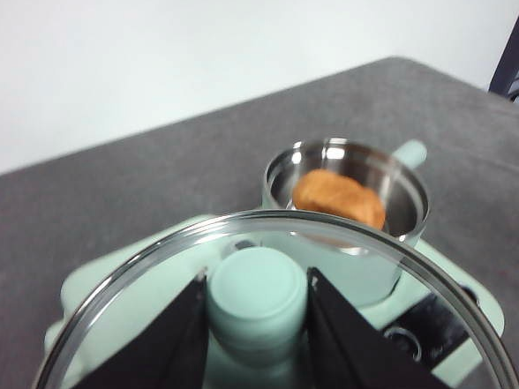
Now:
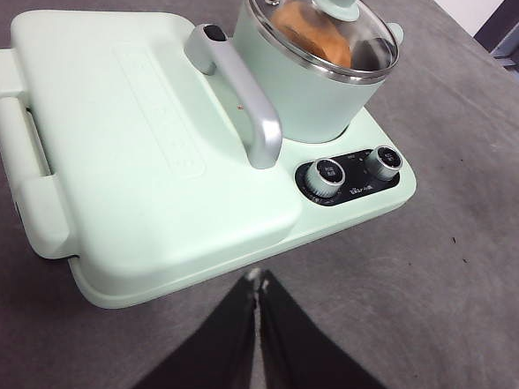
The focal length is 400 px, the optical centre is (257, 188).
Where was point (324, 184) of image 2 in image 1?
hidden
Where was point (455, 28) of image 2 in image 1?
[473, 93]
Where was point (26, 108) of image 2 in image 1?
hidden
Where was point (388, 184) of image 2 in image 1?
hidden
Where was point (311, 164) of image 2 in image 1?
hidden
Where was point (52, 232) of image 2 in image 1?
out of view
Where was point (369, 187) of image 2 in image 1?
[449, 342]
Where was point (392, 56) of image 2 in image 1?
[423, 194]
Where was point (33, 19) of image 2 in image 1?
[80, 277]
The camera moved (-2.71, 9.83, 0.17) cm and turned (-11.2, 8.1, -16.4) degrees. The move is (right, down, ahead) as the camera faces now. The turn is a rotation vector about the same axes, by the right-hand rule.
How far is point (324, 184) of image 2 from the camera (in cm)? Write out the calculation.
Match in image 1: hidden, so can't triangulate
Estimated depth ≈ 35.2 cm
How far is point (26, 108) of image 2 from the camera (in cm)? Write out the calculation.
Match in image 1: hidden, so can't triangulate
Estimated depth ≈ 30.8 cm
